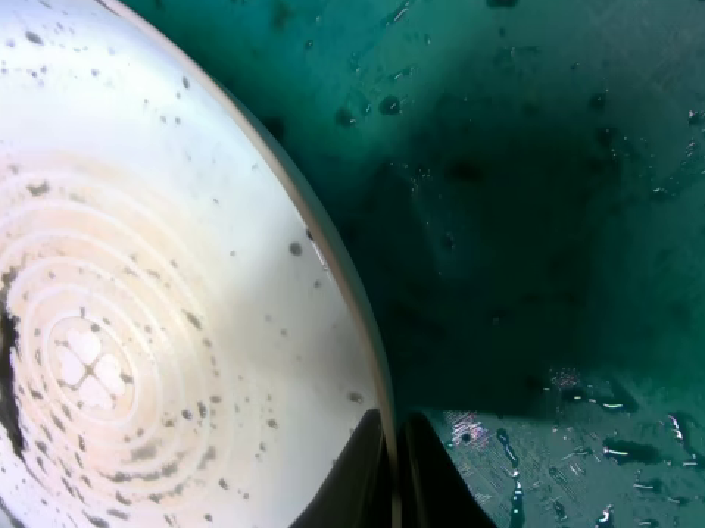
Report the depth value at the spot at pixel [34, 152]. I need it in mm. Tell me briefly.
120 millimeters.
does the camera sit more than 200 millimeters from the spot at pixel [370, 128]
No.
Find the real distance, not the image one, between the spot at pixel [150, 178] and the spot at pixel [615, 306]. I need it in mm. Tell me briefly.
That's roughly 99 millimeters.
